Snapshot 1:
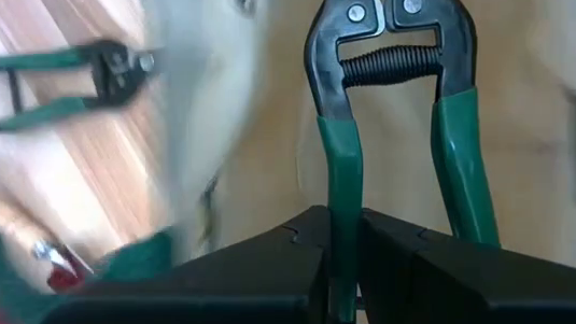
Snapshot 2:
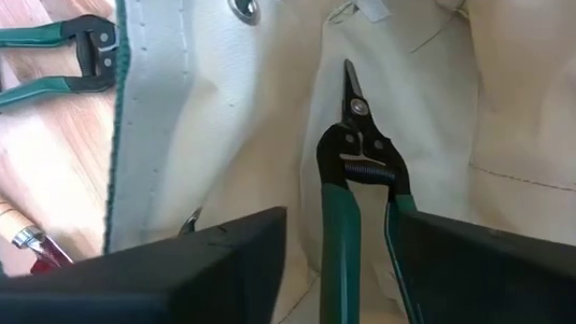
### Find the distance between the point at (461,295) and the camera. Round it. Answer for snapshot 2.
Its depth is about 7 cm.

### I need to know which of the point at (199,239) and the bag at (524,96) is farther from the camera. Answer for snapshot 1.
I think the point at (199,239).

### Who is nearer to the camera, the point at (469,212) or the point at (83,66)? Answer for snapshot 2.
the point at (469,212)

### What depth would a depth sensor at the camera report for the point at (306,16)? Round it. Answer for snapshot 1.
I'd say 21 cm.

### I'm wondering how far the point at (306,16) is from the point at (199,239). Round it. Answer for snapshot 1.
About 16 cm, straight-line.

